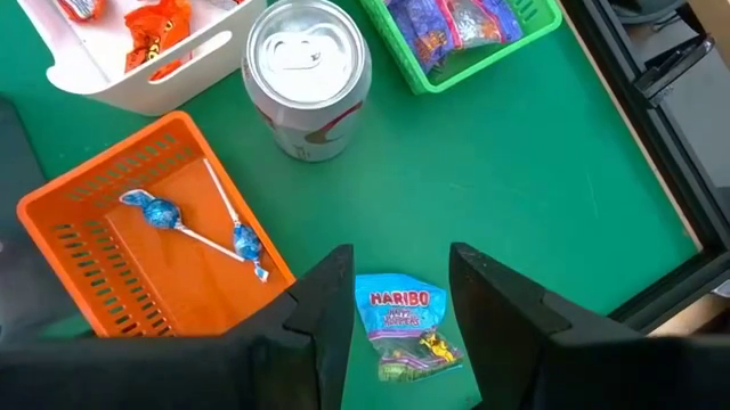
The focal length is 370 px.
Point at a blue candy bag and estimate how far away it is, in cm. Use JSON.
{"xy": [402, 303], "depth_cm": 28.0}
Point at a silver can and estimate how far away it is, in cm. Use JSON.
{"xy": [308, 68], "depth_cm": 17.0}
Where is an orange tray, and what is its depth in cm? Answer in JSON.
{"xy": [153, 285], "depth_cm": 27.0}
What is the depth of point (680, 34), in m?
0.336
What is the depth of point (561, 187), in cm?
31.0
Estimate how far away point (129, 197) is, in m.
0.260
